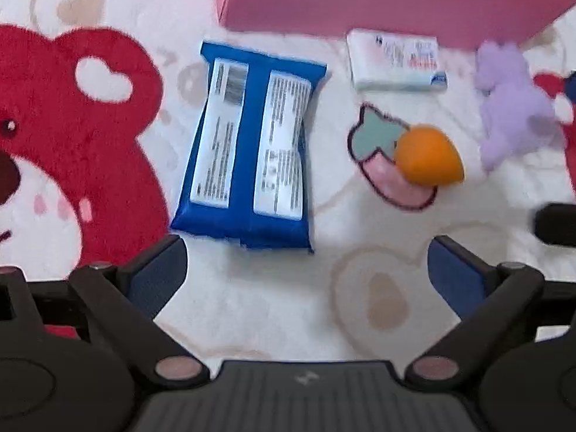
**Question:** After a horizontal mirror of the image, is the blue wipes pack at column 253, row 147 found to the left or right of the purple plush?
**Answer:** Right

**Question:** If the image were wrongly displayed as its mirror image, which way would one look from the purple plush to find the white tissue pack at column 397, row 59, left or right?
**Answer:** Right

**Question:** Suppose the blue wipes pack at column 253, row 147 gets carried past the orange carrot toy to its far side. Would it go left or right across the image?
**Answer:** Right

